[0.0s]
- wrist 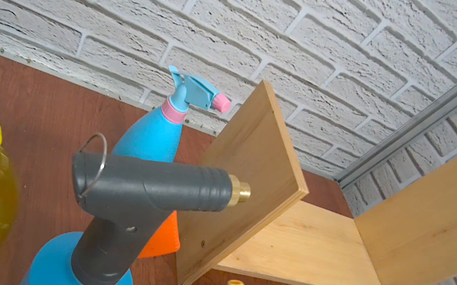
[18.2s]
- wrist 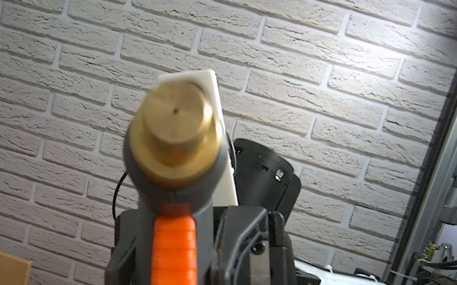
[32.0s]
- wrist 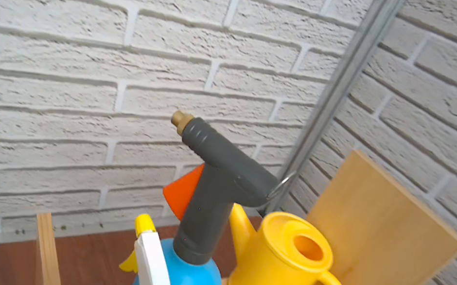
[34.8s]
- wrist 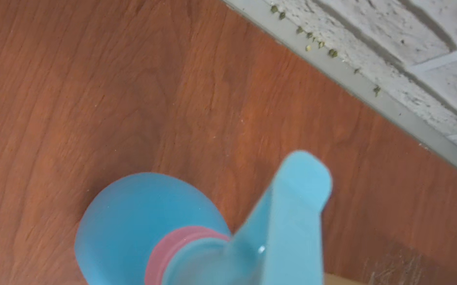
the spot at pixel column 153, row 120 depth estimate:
25 cm.
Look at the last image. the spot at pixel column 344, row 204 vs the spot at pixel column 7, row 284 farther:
The spot at pixel column 344, row 204.
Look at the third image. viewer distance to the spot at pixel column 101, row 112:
48 cm.
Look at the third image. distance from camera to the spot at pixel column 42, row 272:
22 cm.
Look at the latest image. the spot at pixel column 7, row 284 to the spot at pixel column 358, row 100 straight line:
35 cm.
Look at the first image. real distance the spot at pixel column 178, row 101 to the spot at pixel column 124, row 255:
22 cm.
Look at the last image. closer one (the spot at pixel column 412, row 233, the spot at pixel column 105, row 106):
The spot at pixel column 105, row 106.
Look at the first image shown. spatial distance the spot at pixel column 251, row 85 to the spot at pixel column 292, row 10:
14 cm.
